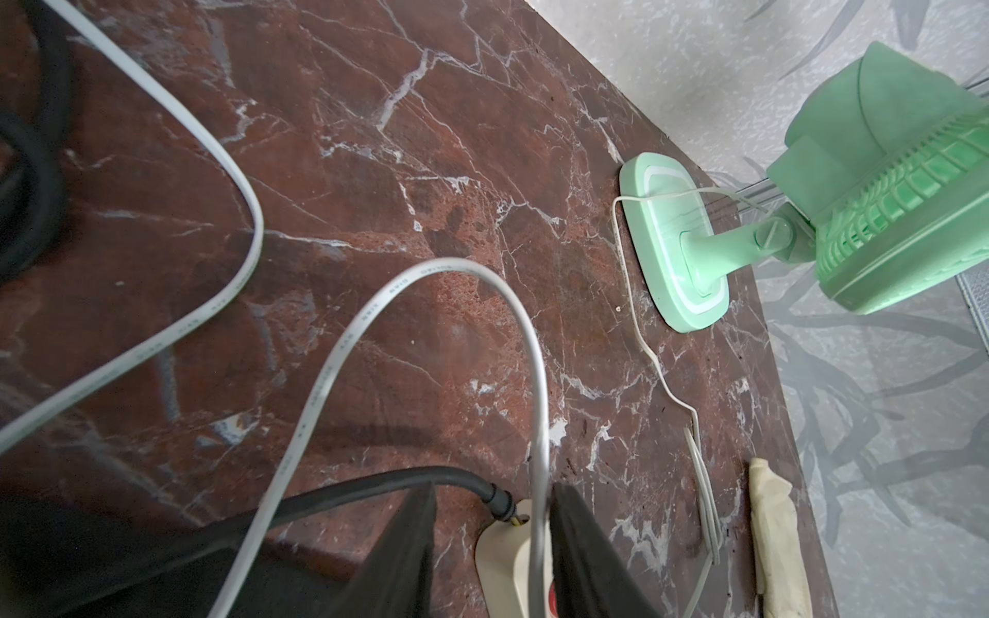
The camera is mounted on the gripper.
Input: How far forward is the green fan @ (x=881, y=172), measured from the fingertips along where the gripper points?
Output: 20.8 cm.
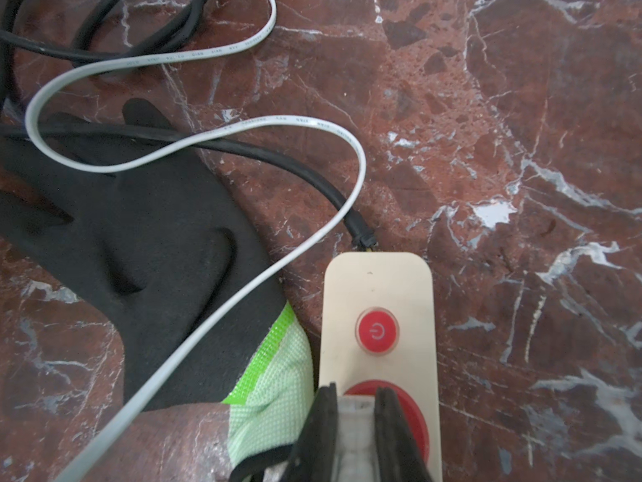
Input: How far forward is the black glove, measured from the fingertips along where the gripper points?
Output: 7.3 cm.
